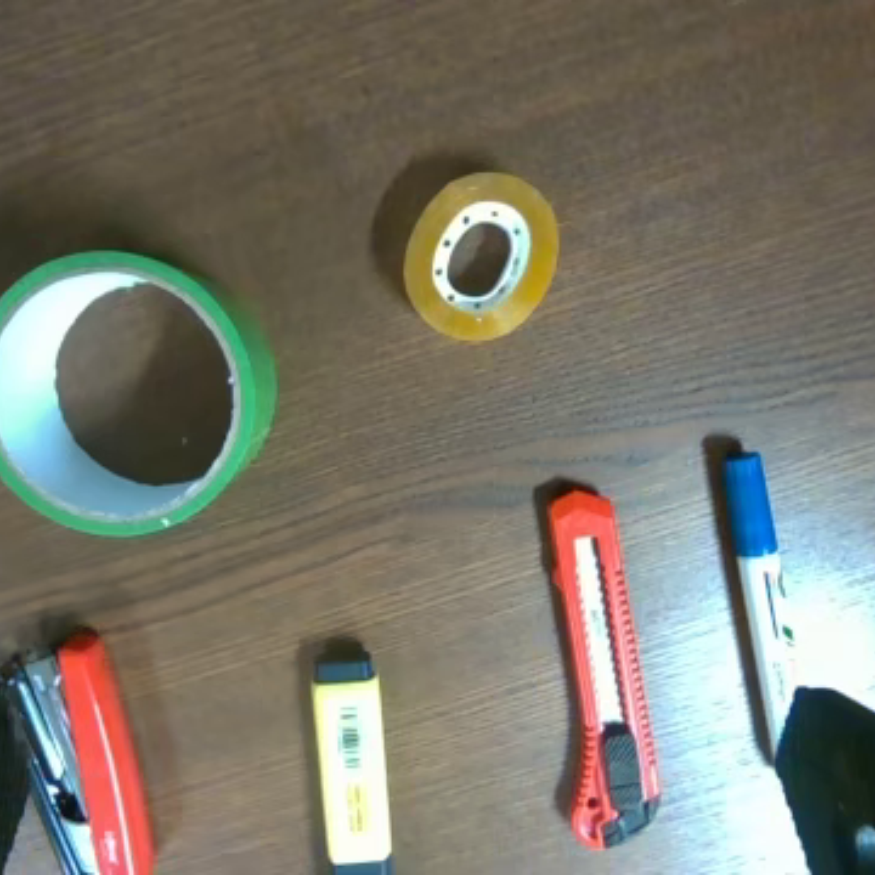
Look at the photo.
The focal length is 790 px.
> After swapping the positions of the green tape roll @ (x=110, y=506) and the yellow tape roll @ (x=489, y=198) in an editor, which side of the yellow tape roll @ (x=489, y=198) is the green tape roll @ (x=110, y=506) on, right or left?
right
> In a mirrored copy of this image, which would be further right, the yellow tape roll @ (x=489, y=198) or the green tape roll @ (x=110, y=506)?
the green tape roll
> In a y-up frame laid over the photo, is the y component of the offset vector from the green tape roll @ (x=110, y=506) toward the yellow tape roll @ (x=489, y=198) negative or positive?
positive
